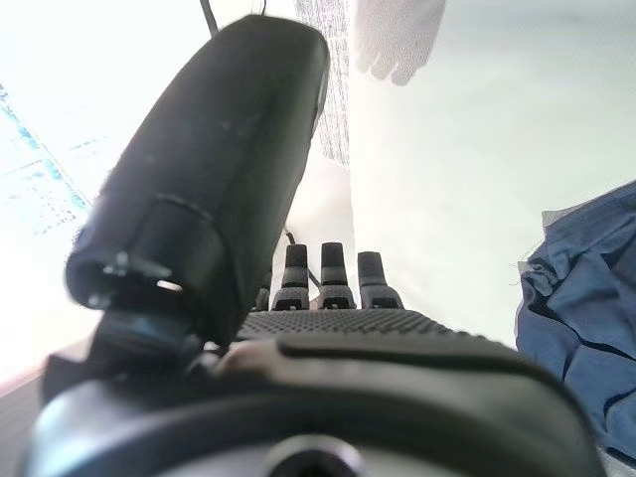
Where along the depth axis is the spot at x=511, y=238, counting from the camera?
Approximately 0.364 m
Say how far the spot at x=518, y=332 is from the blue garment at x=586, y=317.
Approximately 0.103 m
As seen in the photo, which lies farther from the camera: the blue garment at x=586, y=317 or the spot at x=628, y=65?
The blue garment at x=586, y=317
